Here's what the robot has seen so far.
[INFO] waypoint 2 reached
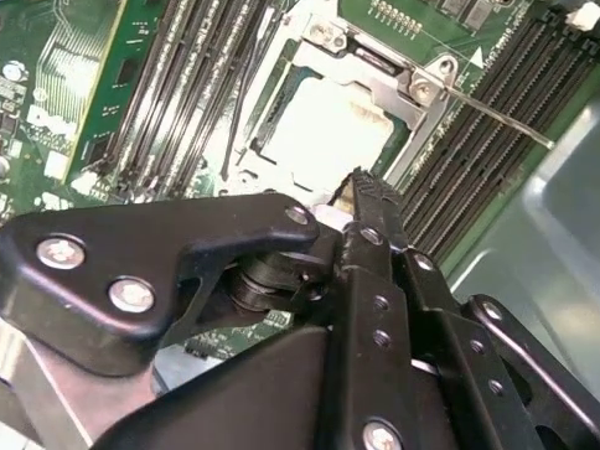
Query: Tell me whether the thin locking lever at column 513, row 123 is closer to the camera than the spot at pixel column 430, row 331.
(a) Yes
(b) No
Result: b
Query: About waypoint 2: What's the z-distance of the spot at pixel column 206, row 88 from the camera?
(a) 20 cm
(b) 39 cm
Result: a
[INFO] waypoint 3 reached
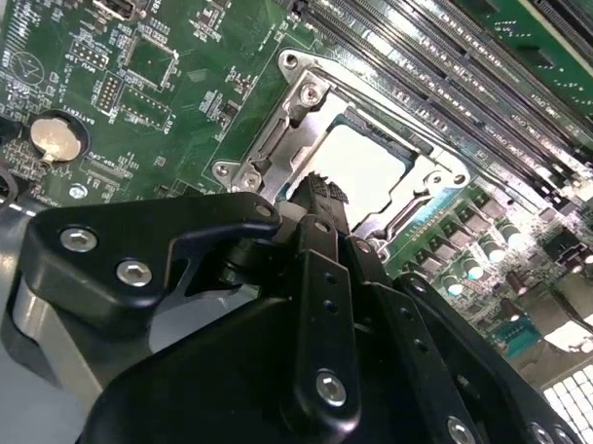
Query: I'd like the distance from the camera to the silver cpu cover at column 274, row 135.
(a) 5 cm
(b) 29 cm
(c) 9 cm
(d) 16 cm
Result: d
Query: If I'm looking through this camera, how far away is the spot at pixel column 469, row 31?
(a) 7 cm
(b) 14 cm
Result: b
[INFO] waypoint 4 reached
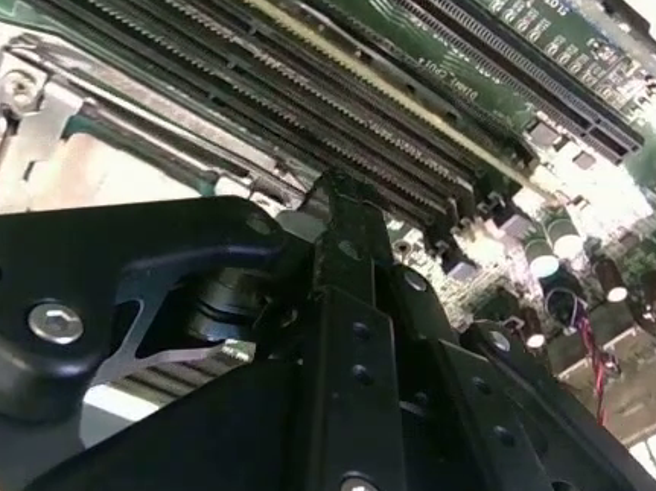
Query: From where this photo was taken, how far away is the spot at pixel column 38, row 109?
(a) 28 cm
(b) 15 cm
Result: b
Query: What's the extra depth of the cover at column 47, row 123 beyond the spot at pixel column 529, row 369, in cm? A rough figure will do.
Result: 4 cm.
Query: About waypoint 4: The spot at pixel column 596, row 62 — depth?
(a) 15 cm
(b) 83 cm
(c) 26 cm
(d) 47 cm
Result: a
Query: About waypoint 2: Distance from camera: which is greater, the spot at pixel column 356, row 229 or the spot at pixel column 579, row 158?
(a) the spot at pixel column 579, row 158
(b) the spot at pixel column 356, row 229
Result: a
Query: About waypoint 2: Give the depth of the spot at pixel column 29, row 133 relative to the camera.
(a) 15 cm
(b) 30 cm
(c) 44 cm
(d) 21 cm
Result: d
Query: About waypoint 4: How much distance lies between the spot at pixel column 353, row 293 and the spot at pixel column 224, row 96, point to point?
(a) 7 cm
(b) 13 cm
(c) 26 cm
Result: a
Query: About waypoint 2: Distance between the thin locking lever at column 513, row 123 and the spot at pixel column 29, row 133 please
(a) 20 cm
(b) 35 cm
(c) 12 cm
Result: a
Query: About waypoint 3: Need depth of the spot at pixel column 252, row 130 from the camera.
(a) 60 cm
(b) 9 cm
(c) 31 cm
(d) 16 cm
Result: d
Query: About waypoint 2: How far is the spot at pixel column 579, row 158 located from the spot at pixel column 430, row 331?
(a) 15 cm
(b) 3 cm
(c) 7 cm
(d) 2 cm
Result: a
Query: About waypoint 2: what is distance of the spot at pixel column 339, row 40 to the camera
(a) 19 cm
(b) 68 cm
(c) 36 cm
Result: a
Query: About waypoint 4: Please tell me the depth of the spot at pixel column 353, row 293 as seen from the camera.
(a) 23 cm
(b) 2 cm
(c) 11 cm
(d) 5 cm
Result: c
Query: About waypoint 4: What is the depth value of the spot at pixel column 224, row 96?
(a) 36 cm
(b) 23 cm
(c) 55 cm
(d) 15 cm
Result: d
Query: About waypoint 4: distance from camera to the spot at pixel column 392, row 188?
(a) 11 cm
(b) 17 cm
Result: b
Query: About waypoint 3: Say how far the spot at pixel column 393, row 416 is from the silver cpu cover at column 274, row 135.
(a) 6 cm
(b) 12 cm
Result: b
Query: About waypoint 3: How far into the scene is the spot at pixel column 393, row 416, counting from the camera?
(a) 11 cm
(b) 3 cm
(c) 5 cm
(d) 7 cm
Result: d
